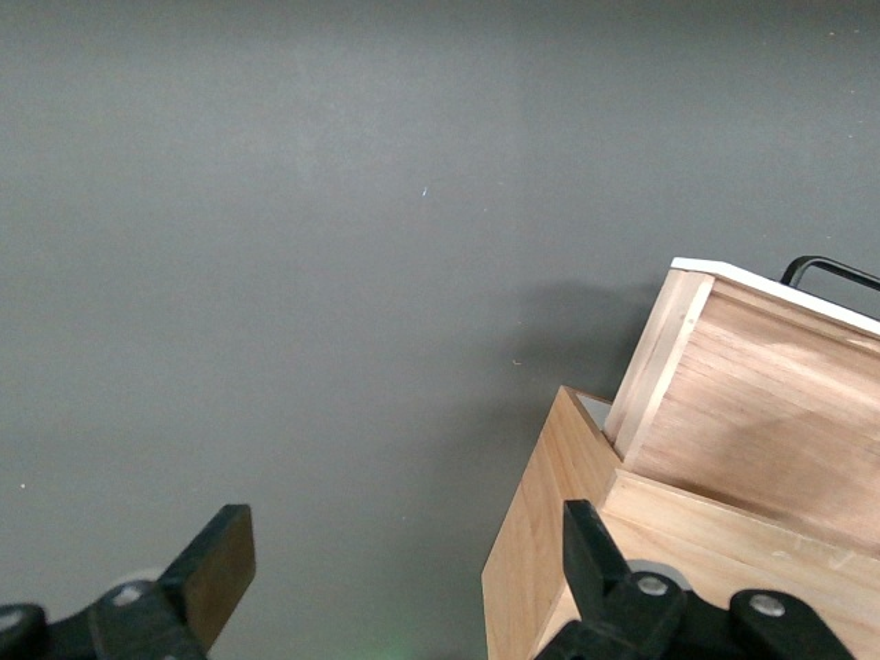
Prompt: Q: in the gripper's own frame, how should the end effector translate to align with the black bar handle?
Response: right by 28 cm; up by 9 cm

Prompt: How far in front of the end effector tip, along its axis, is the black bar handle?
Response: approx. 25 cm

